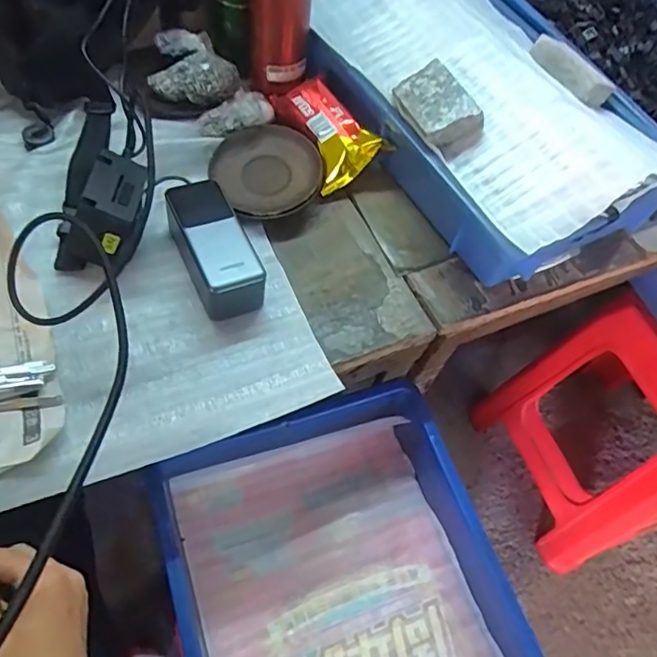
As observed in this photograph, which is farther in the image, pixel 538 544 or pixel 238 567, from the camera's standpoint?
pixel 538 544

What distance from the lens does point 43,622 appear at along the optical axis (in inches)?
13.06

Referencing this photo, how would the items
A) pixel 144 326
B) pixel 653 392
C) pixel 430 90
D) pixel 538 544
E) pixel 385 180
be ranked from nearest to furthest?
pixel 144 326
pixel 430 90
pixel 385 180
pixel 653 392
pixel 538 544

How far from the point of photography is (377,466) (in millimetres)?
616

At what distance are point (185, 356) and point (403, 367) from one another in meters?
0.23

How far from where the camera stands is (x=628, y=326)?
82.9 cm

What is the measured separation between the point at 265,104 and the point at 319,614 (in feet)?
1.74

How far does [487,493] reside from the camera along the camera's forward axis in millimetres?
1098

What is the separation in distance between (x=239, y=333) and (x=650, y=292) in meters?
0.58

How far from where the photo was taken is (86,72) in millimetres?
577

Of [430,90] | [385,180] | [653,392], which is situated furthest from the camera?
[653,392]

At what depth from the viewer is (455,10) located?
2.071ft

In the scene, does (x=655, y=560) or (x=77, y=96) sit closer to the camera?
(x=77, y=96)

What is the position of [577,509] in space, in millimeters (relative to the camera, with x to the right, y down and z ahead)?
(421, 305, 960)

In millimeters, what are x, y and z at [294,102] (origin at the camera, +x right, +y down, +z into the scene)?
(-38, -248, 626)

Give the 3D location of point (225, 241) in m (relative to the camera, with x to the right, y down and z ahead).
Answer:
(-0.092, -0.077, 0.505)

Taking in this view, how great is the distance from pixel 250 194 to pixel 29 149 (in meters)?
0.23

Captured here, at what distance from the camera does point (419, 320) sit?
546 millimetres

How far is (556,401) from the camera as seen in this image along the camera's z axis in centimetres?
123.8

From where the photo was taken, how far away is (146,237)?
0.55m

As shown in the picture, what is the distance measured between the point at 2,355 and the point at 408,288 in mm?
365

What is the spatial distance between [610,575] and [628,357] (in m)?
0.47

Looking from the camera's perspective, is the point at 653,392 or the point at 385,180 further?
the point at 653,392
